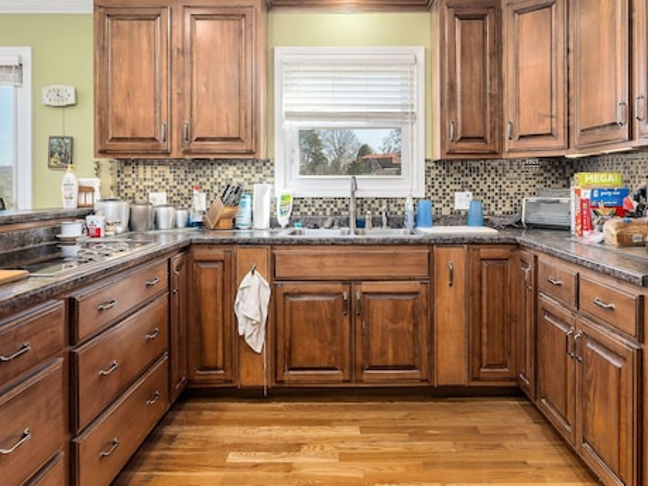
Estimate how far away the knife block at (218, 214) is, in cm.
317.8
